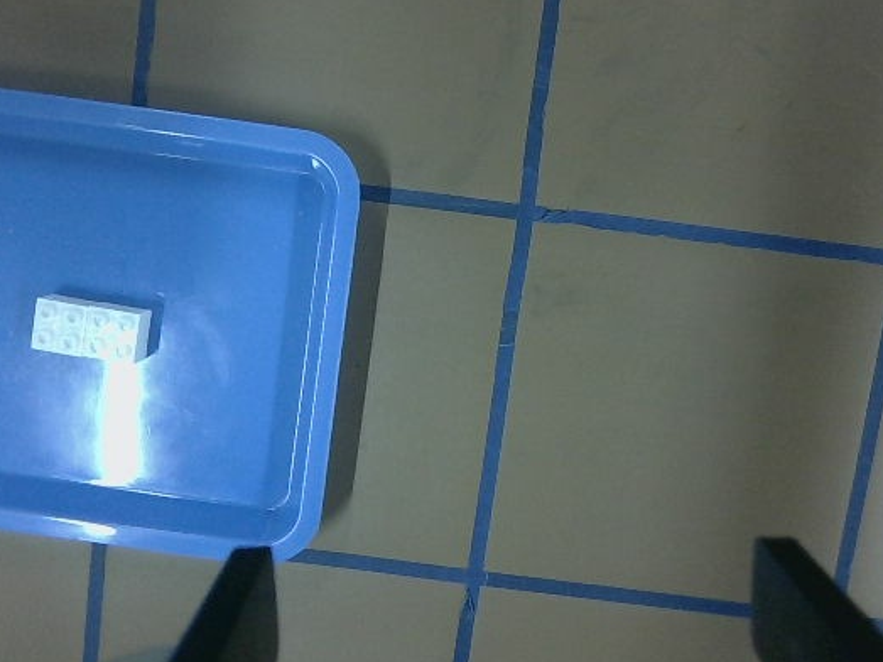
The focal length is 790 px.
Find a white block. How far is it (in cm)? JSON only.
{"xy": [107, 331], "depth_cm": 47.8}
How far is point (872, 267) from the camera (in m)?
0.490
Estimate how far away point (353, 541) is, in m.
0.511
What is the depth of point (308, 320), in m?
0.496
